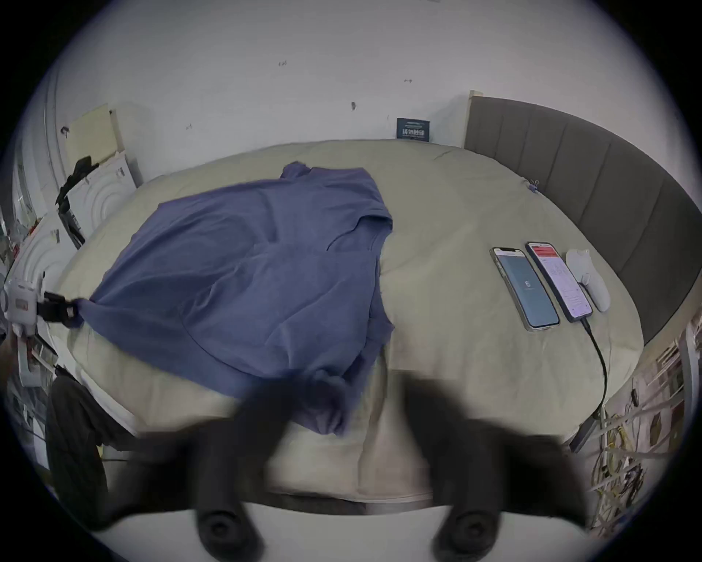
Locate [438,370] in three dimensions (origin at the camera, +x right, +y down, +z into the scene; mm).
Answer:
(81, 81, 169)

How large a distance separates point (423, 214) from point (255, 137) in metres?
1.073

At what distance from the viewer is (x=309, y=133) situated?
0.889 meters

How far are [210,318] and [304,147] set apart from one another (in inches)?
29.48

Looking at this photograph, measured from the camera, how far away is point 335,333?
207mm

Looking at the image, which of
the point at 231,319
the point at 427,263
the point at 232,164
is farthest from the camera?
the point at 232,164

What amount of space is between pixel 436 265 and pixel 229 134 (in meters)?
1.260

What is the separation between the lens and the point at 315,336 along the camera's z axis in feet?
0.670

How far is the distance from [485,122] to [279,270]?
996 mm

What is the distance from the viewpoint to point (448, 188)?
15.52 inches

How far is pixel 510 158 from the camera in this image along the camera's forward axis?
1.621 ft

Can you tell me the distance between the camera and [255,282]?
251 millimetres

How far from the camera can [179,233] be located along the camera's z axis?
0.316 metres

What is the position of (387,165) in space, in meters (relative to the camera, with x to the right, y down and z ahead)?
(0.097, -0.310, 0.495)

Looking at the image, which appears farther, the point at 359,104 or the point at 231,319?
the point at 359,104

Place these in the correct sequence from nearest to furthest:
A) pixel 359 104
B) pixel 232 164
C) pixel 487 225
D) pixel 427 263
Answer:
1. pixel 427 263
2. pixel 487 225
3. pixel 232 164
4. pixel 359 104

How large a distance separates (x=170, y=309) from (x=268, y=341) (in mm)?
163

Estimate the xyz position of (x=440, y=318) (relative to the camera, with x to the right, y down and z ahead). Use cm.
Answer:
(9.4, 3.9, 20.4)

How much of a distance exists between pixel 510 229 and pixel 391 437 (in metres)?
0.379

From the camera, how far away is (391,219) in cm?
30.7

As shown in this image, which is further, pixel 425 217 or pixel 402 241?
pixel 425 217

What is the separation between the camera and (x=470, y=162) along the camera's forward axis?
532 millimetres

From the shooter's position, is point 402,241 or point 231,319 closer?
point 231,319
